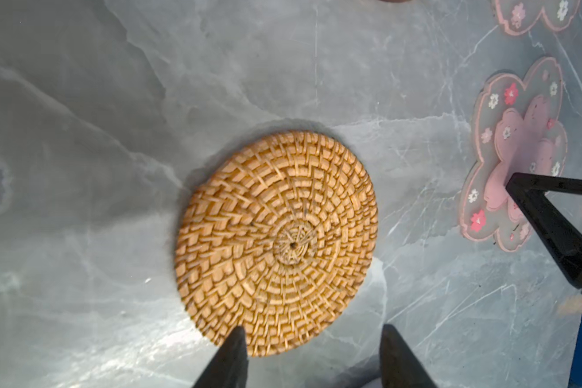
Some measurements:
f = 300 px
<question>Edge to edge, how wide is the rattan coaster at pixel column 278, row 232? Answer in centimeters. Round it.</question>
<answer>11 centimeters.</answer>
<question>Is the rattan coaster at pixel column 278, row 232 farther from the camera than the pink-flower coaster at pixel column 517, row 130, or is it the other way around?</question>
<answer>The pink-flower coaster.</answer>
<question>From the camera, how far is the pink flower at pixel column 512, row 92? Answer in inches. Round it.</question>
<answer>9 inches.</answer>
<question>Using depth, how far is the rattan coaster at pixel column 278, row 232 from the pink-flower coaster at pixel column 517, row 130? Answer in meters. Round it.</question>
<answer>0.21 meters.</answer>
